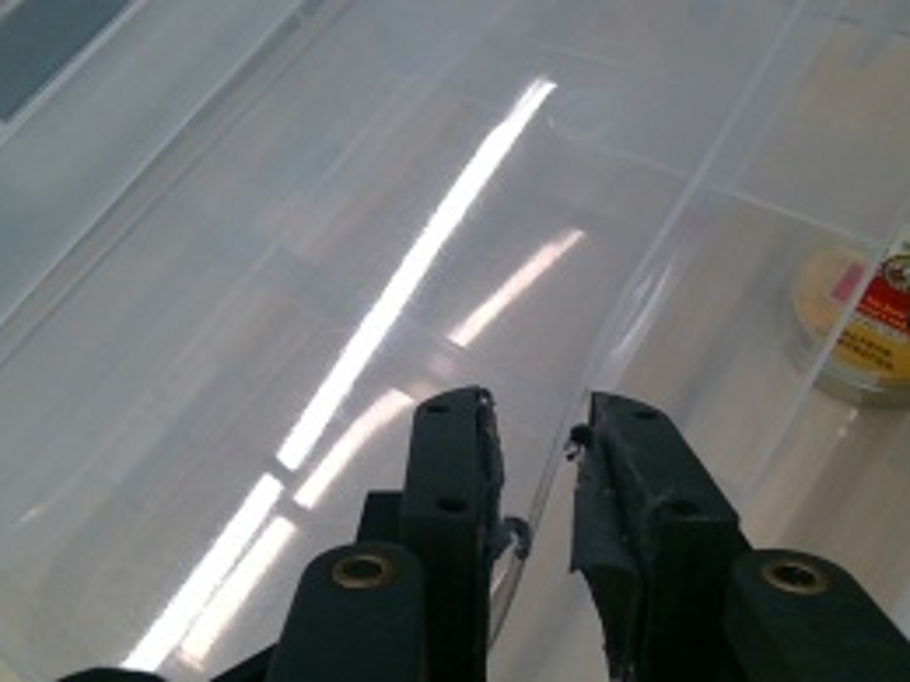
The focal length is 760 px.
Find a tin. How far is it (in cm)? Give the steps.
Pixel: (880, 323)
Endpoints: (857, 404), (879, 255)
Apparent span = sqrt((879 - 857)^2 + (404 - 255)^2) = 151 px
True span: about 6.1 cm
Depth = focal length * true span / apparent span = 760 * 6.1 / 151 = 30.7 cm
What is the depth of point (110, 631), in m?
0.268
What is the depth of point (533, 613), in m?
0.276
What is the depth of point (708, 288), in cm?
32.0
